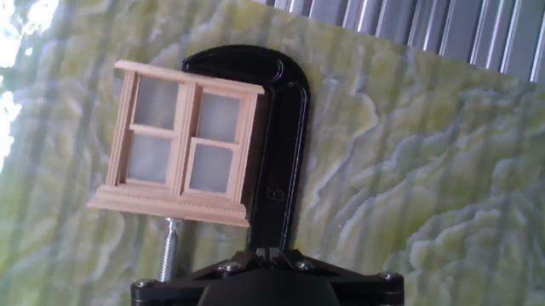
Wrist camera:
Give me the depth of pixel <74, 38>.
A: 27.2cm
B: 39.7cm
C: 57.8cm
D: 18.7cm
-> B: 39.7cm
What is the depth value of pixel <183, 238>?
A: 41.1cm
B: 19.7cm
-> A: 41.1cm
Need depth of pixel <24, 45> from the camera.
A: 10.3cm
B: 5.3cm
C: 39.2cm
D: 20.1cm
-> C: 39.2cm
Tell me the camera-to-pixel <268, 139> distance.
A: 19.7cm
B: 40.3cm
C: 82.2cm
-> B: 40.3cm
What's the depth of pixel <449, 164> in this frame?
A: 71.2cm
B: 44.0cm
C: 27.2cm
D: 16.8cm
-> B: 44.0cm
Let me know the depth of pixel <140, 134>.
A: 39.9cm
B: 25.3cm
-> A: 39.9cm
